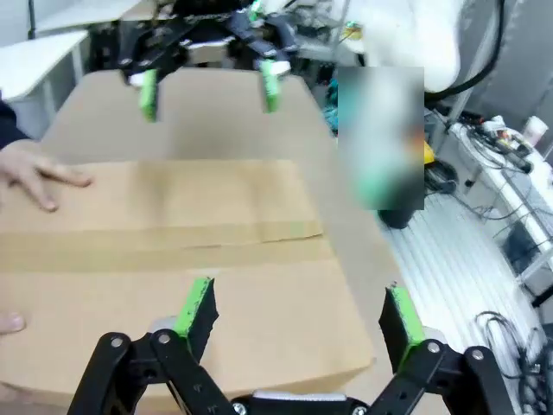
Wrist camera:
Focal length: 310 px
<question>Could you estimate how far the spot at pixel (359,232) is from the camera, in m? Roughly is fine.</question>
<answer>0.46 metres.</answer>
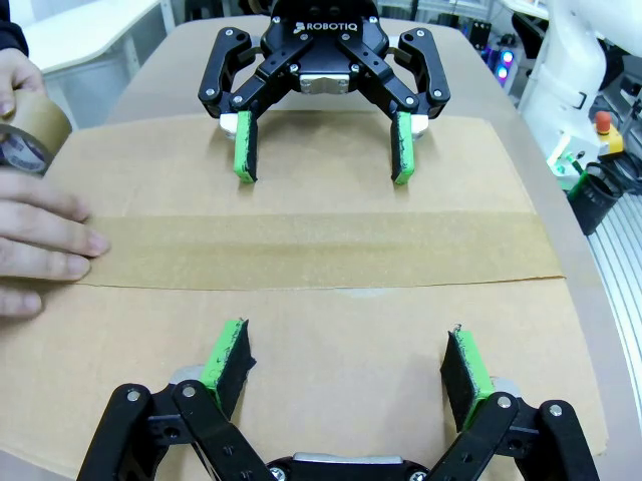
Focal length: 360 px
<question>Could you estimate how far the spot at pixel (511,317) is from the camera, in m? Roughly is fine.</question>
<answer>0.16 metres.</answer>
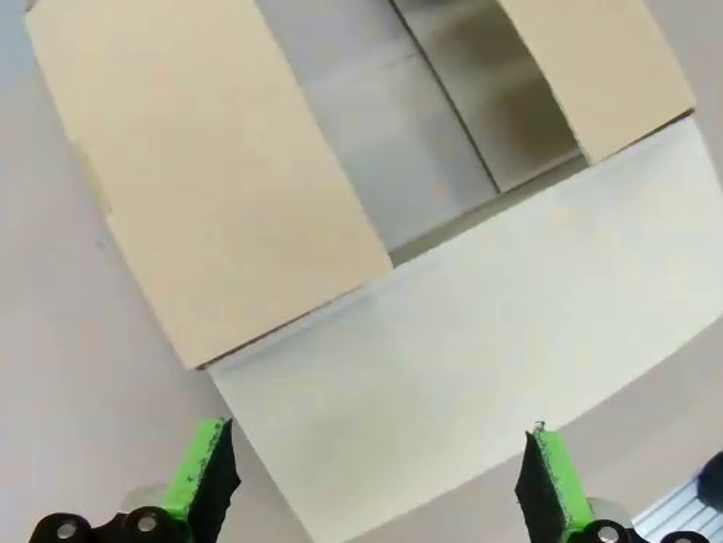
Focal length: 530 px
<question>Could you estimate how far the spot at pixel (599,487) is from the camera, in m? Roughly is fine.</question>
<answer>0.40 metres.</answer>
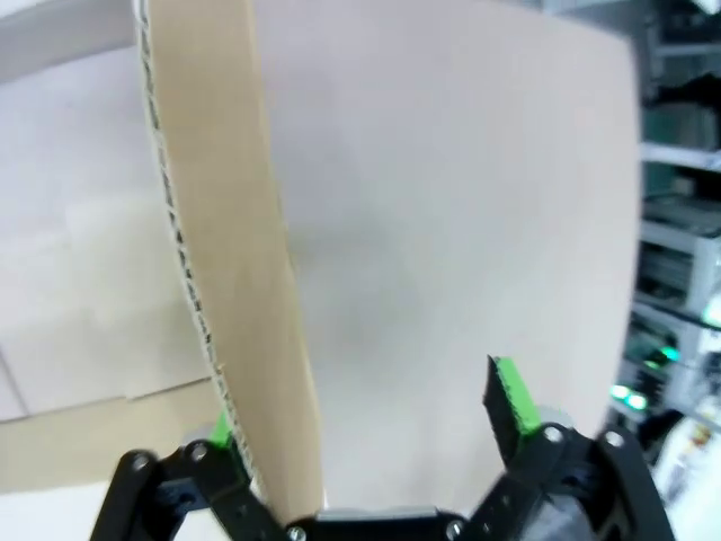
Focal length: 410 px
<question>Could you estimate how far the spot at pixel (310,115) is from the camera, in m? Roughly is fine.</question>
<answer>0.27 metres.</answer>
